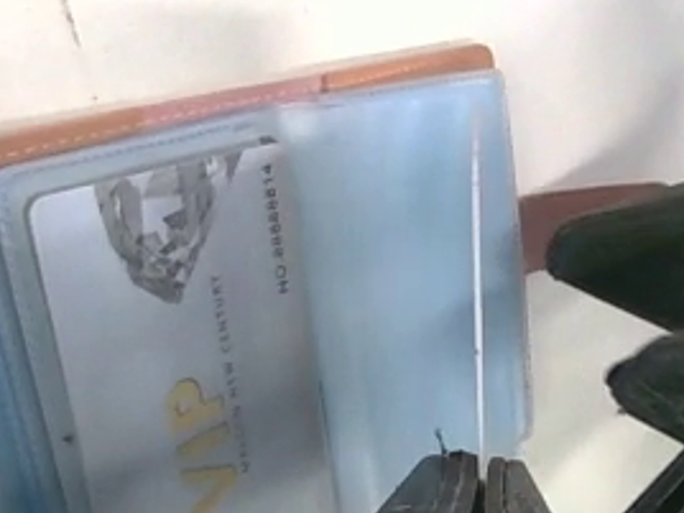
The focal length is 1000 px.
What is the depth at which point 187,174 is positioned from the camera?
0.567ft

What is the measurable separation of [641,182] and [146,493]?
18.5 centimetres

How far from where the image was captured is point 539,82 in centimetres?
25.8

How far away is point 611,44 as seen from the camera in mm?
281

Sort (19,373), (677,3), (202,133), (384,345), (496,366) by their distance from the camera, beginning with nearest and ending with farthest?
(19,373) < (202,133) < (384,345) < (496,366) < (677,3)

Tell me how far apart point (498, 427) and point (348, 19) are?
107mm

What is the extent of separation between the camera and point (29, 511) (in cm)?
15.8

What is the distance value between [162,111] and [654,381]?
0.097m

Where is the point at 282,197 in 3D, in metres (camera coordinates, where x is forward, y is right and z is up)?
(0.189, -0.010, 0.011)

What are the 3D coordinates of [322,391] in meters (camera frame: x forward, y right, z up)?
(0.201, -0.003, -0.027)

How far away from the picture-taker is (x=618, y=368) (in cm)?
16.0

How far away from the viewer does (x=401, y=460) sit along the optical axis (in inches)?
8.74

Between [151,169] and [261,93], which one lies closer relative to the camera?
[151,169]

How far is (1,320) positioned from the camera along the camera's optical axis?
0.500ft

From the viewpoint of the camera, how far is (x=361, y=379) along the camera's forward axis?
0.687ft

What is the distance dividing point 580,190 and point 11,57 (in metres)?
0.162

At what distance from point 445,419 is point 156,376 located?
0.085 meters

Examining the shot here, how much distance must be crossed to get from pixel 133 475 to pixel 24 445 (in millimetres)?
20

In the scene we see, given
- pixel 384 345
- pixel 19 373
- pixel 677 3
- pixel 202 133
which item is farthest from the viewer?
pixel 677 3

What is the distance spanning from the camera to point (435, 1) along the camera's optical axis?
0.751ft

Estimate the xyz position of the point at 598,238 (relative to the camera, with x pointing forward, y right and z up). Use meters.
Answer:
(0.215, 0.057, 0.005)

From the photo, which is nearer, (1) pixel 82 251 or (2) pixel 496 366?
(1) pixel 82 251

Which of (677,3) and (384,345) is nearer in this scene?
(384,345)
